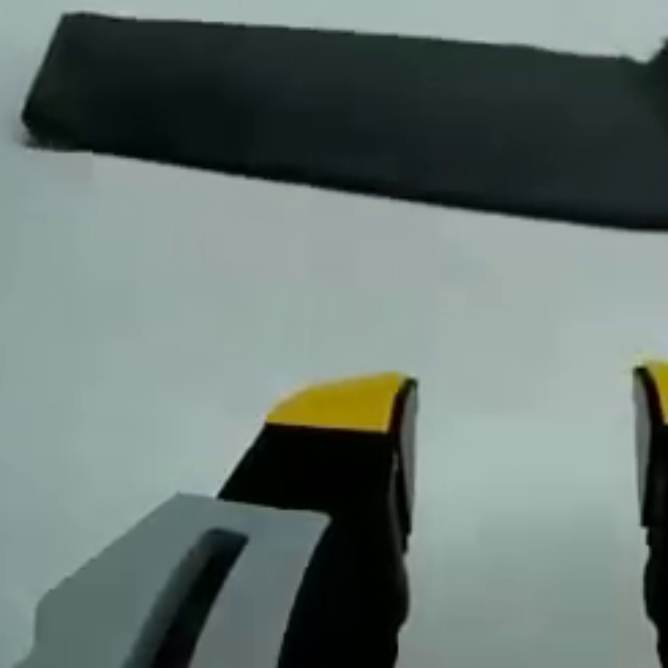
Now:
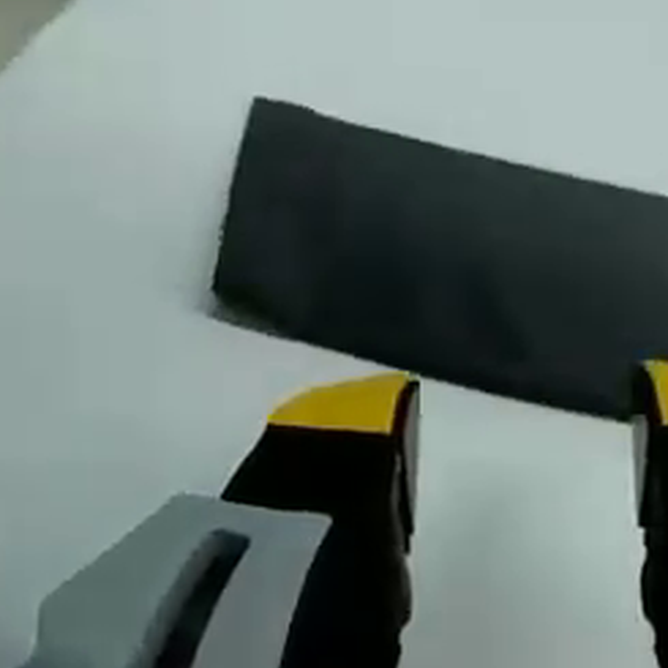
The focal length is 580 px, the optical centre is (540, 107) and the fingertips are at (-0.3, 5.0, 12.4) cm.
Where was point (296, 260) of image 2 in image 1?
[96, 104]
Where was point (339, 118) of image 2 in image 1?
[132, 18]
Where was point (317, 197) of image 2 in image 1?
[111, 67]
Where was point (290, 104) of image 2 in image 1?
[91, 14]
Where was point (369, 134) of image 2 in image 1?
[158, 24]
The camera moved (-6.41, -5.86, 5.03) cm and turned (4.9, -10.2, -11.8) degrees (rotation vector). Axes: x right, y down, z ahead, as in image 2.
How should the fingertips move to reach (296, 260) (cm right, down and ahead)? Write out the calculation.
Match in image 1: (96, 104)
Lens distortion: too large to triangulate
Depth by eye ≈ 15.0 cm
Right of the camera ≈ -6.9 cm
Down from the camera ≈ 4.3 cm
From the fingertips = (right, down, depth) - fingertips = (-6.9, 4.3, 15.0) - (-0.3, 5.0, 12.4) = (-6.6, -0.7, 2.6) cm
Between the fingers? no
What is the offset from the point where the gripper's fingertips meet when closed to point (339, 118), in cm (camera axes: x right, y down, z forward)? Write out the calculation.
Match in image 1: (132, 18)
Lens distortion: too large to triangulate
Depth by eye ≈ 20.5 cm
Right of the camera ≈ -7.4 cm
Down from the camera ≈ 0.4 cm
From the fingertips = (right, down, depth) - fingertips = (-7.4, 0.4, 20.5) - (-0.3, 5.0, 12.4) = (-7.1, -4.6, 8.1) cm
Between the fingers? no
